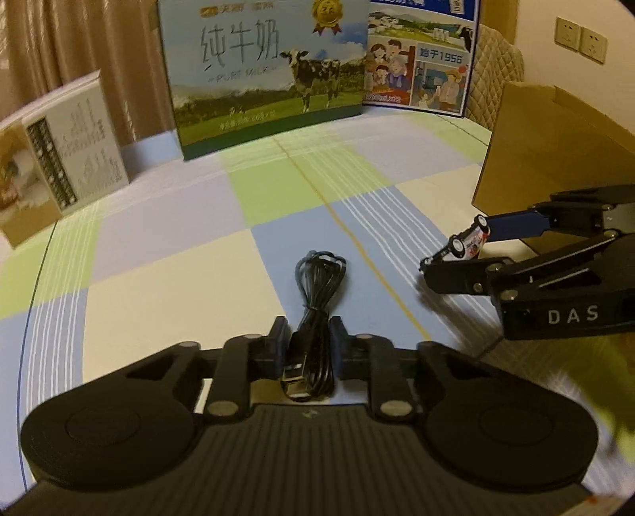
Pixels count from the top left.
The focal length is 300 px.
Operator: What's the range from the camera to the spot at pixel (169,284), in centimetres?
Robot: 19.1
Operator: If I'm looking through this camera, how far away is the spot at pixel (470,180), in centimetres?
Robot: 28.9
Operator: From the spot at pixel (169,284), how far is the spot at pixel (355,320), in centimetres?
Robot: 12.8
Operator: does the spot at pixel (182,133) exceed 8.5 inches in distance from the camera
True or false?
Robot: true
